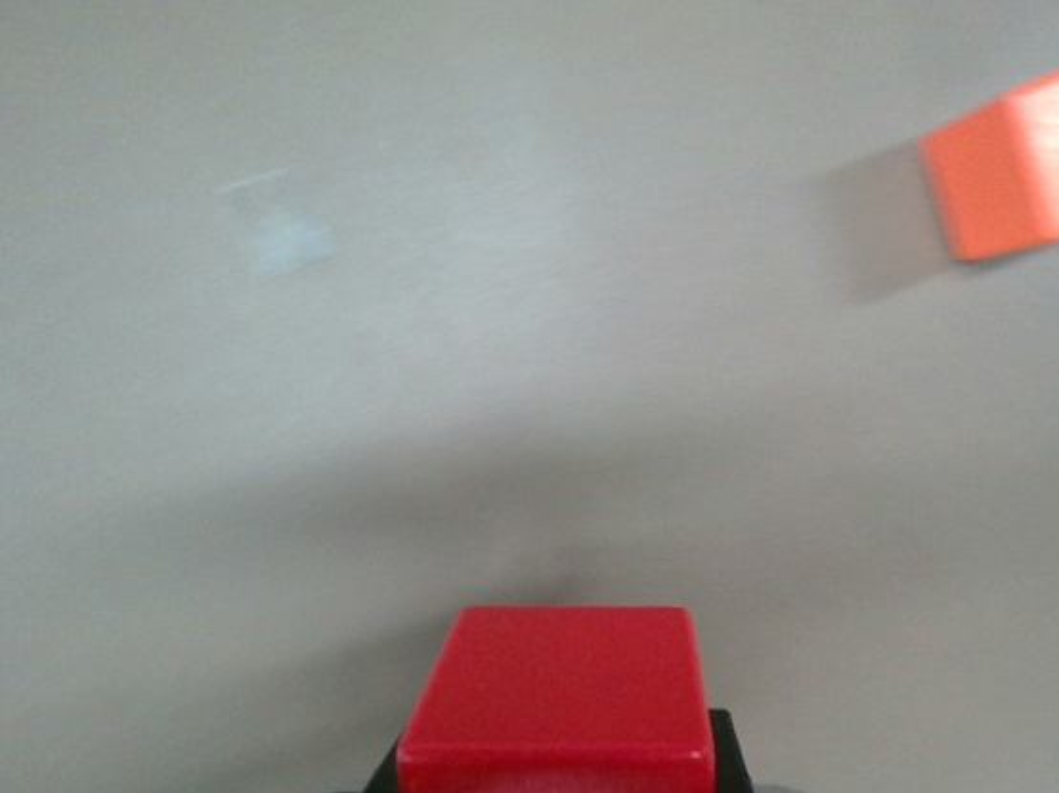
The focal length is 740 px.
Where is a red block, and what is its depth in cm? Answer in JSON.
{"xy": [559, 744], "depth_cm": 11.3}
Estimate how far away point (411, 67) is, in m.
0.235
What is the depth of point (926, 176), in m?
0.274
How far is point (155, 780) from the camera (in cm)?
24.5
